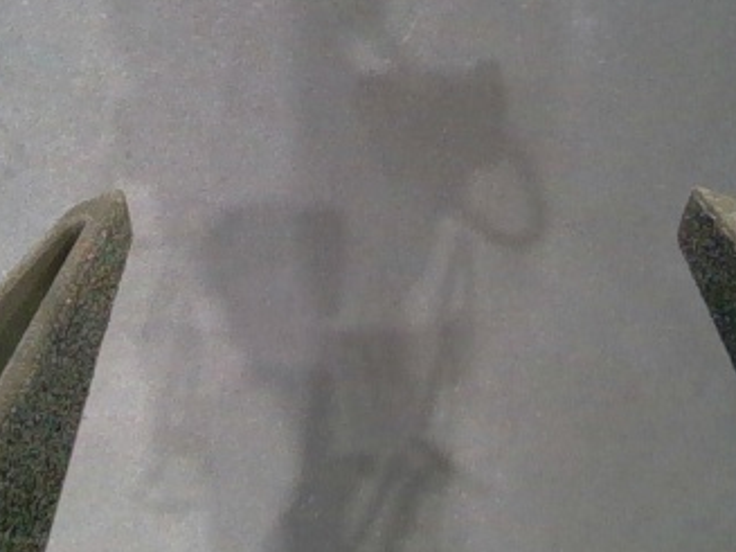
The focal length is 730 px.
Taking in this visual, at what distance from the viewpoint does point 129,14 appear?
21.9 centimetres

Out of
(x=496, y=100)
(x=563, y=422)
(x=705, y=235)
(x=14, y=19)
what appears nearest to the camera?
(x=705, y=235)

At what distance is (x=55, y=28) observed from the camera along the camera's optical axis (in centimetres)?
21.8

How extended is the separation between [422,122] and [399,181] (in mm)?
23

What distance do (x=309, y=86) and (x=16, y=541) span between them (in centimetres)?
18.5

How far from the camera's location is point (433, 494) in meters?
0.342

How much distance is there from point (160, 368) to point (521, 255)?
0.483 ft

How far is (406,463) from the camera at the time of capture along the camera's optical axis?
330mm

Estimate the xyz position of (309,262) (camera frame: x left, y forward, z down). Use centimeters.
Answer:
(2.2, 27.2, -0.5)

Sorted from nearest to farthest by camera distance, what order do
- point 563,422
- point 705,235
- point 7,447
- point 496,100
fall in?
point 7,447
point 705,235
point 496,100
point 563,422

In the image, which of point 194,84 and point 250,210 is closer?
point 194,84

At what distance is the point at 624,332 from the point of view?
1.026 ft

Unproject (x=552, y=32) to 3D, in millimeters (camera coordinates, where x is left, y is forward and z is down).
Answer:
(-61, 244, -82)

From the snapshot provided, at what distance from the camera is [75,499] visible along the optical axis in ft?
1.019

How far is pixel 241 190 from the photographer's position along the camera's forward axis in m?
0.254

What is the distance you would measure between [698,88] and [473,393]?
14.8 cm

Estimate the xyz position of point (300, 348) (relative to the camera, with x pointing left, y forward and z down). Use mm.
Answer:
(27, 291, 28)

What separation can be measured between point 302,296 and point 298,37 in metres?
0.097

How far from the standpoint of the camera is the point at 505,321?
0.300m

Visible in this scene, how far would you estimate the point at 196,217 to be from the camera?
0.256m

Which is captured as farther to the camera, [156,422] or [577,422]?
[577,422]

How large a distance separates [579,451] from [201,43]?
244 millimetres

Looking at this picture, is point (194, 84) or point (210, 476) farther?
point (210, 476)
